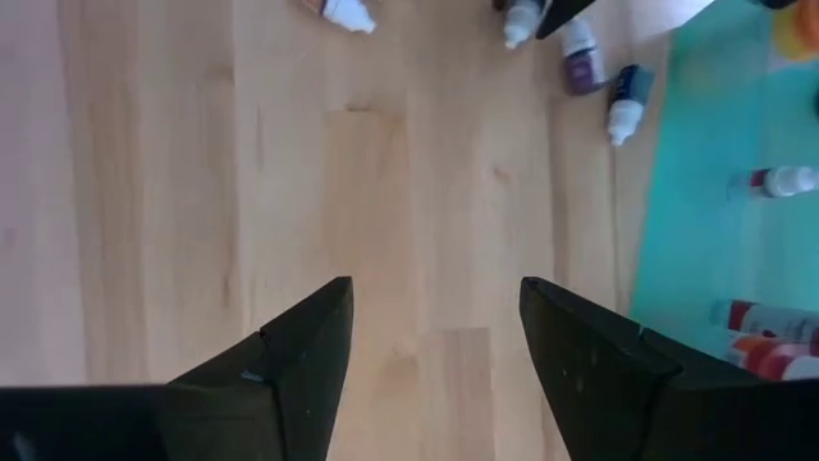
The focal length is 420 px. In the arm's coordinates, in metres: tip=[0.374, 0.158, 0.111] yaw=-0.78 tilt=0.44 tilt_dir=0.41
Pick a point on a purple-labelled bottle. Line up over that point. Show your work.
Purple-labelled bottle: pixel (581, 53)
Where the gripper would land: (389, 274)
Gap right in the picture ≈ 0.110 m
Gap up in the picture ≈ 0.127 m
Picture right, in the arm's axes = (cos(yaw), sin(yaw)) = (cos(-0.78), sin(-0.78)) = (0.711, -0.703)
Picture up, in the arm's axes = (-sin(yaw), cos(yaw)) = (0.703, 0.711)
Move = gap right × picture right + gap up × picture up = 0.110 × (0.711, -0.703) + 0.127 × (0.703, 0.711) = (0.167, 0.013) m
Target = tip + move = (0.374, 0.158) + (0.167, 0.013) = (0.541, 0.171) m
Length of the move = √(0.167² + 0.013²) = 0.168 m
Lined up already (within 0.02 m)? 0.168 ≥ 0.02, so no
